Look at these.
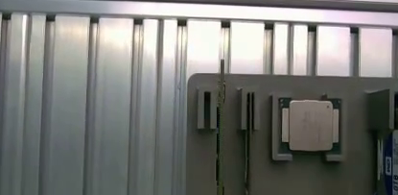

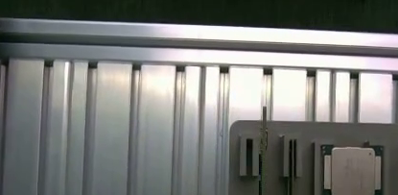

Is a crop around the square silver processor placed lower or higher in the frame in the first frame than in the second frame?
higher

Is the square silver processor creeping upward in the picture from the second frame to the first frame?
yes

